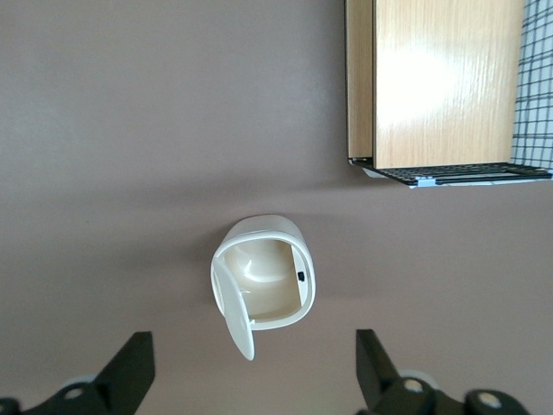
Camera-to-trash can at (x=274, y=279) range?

around 20.6in

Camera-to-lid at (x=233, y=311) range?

around 16.7in

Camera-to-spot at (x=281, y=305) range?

around 19.2in

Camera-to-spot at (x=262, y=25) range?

around 20.1in

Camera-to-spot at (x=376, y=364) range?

around 4.3in

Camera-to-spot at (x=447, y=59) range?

around 14.7in

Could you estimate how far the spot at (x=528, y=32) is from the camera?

around 14.2in

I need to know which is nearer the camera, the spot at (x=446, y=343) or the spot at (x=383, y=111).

the spot at (x=383, y=111)

